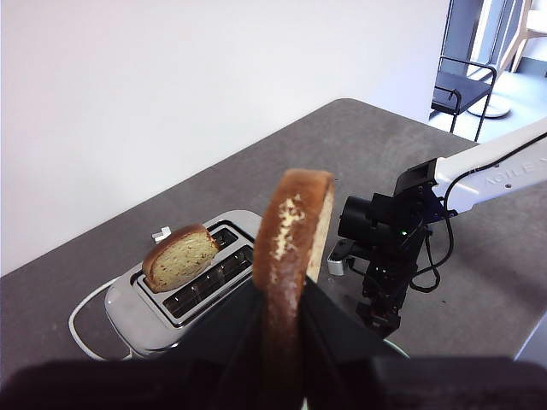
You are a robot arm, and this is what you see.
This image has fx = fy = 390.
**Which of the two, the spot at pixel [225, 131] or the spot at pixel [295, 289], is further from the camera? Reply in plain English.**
Of the spot at pixel [225, 131] and the spot at pixel [295, 289], the camera is farther from the spot at pixel [225, 131].

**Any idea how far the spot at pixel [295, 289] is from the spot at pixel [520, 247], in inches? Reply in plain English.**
The straight-line distance between the spot at pixel [295, 289] and the spot at pixel [520, 247] is 31.6 inches.

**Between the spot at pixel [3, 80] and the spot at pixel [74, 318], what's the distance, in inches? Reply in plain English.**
Between the spot at pixel [3, 80] and the spot at pixel [74, 318], the distance is 17.0 inches.

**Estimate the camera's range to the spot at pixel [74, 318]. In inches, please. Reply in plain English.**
The spot at pixel [74, 318] has a depth from the camera of 28.0 inches.

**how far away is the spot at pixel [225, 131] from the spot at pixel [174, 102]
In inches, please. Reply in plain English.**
Between the spot at pixel [174, 102] and the spot at pixel [225, 131], the distance is 6.9 inches.

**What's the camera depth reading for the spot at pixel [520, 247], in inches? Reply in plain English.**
From the viewpoint of this photo, the spot at pixel [520, 247] is 29.8 inches away.

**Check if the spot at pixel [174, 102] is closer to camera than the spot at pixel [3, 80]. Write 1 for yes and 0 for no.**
0

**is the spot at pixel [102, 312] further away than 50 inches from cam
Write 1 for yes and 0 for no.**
0

